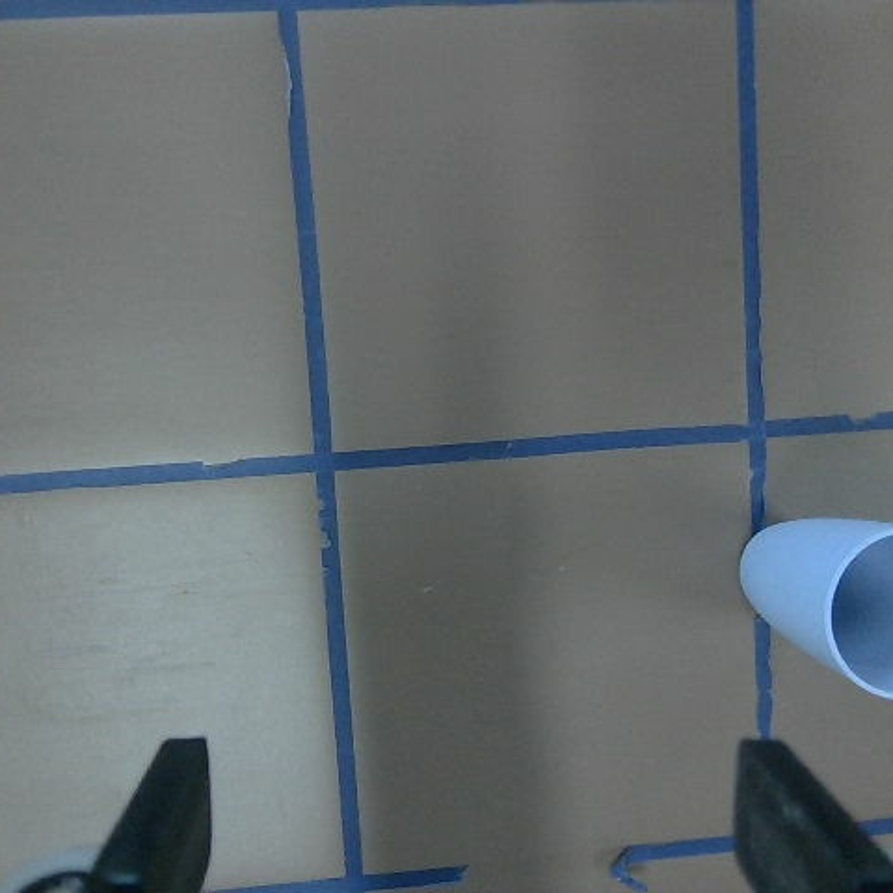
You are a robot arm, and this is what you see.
How far in the gripper's pointing direction does the light blue cup at (x=880, y=599) lie beyond the fingertips (mm)? Number only. Answer: 289
For alignment with the light blue cup at (x=880, y=599), what lateral step should the arm take (mm)? Number only. Use signs: + is right. Answer: +238
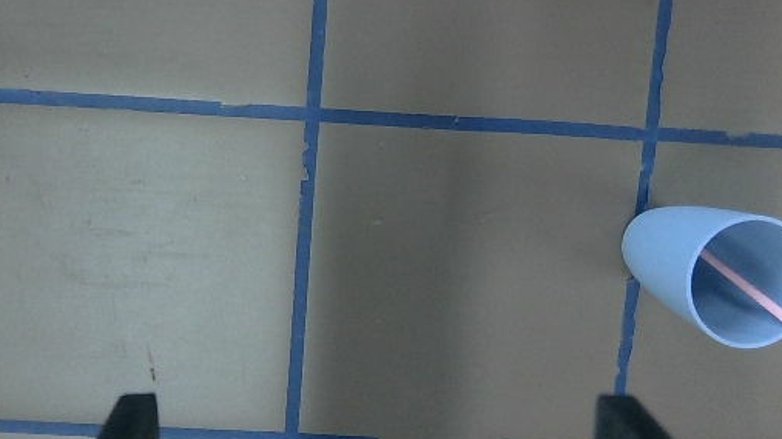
How far in the gripper's pointing direction does the light blue cup at (x=759, y=245) lie beyond the fingertips (mm)? Number only. Answer: 290
For alignment with the light blue cup at (x=759, y=245), what lateral step should the arm take (mm)? Number only. Count right as positive. Answer: +265
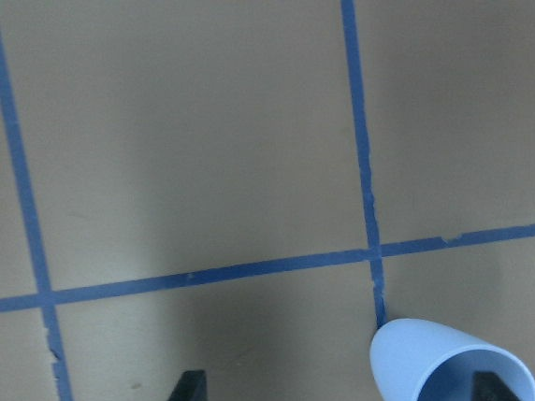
How far in the gripper's pointing direction does the light blue cup at (x=425, y=362) lie beyond the fingertips (mm)? Number only. Answer: 77
For alignment with the light blue cup at (x=425, y=362), what lateral step should the arm take (mm)? Number only. Count right as positive. Answer: +55
